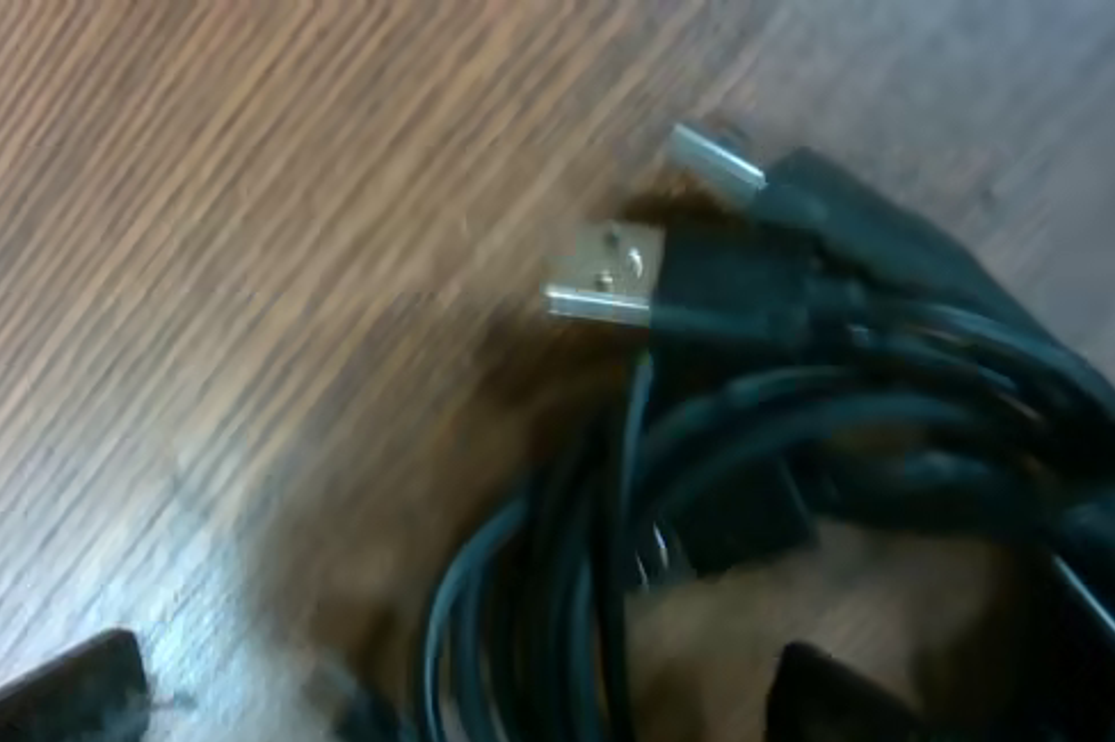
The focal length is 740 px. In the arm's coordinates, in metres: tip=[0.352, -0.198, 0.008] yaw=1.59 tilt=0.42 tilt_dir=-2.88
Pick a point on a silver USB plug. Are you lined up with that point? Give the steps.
Silver USB plug: at (606, 272)
Spot straight below the gripper: (473, 632)
Error right in the picture ≈ 0.019 m
Error up in the picture ≈ 0.054 m
Picture right, in the arm's axes = (cos(yaw), sin(yaw)) = (cos(1.59), sin(1.59)) = (-0.019, 1.000)
Picture up, in the arm's axes = (-sin(yaw), cos(yaw)) = (-1.000, -0.019)
Move = error right · picture right + error up · picture up = 0.019 · (-0.019, 1.000) + 0.054 · (-1.000, -0.019) = (-0.054, 0.018) m
New position = tip + move = (0.352, -0.198) + (-0.054, 0.018) = (0.298, -0.180) m
Distance to move = √((-0.054)² + 0.018²) = 0.057 m
Lined up (within 0.02 m)? 0.057 ≥ 0.02, so no
